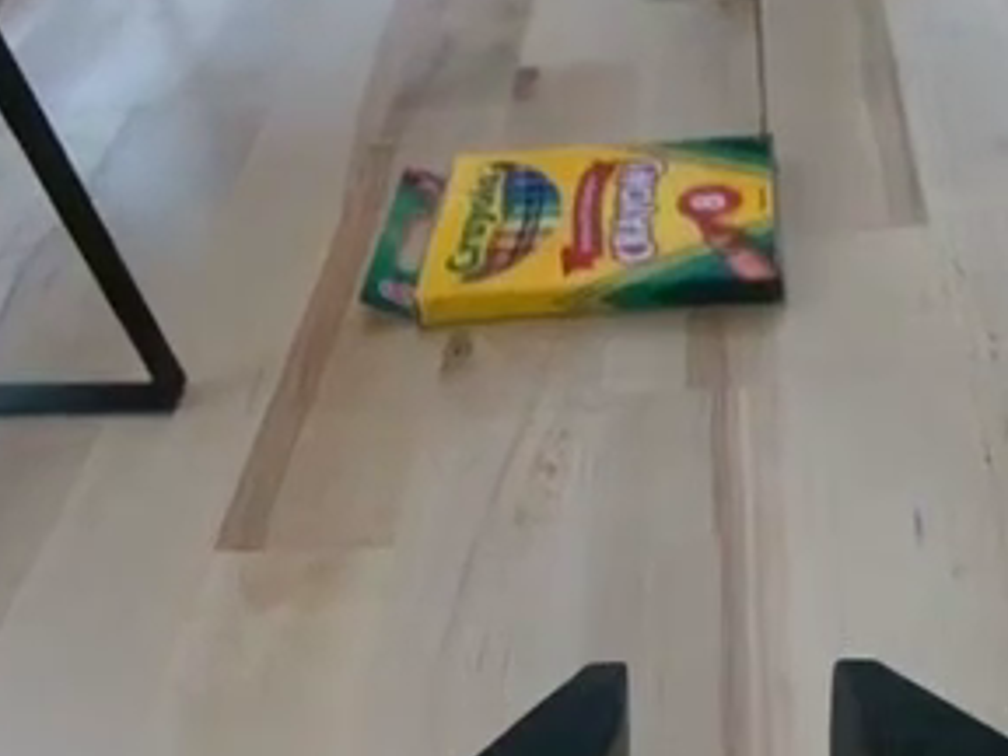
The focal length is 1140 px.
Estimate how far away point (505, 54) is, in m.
0.413
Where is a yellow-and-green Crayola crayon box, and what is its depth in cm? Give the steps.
Position in the image: (537, 232)
Edges: (379, 244), (774, 217)
Size in pixels = √((774 - 379)² + (244 - 217)²) = 396 px
Actual size ≈ 11.3 cm
Distance = focal length · actual size / size in pixels = 1140 · 11.3 / 396 = 32.5 cm
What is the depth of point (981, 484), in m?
0.249
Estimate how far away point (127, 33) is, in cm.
46.4
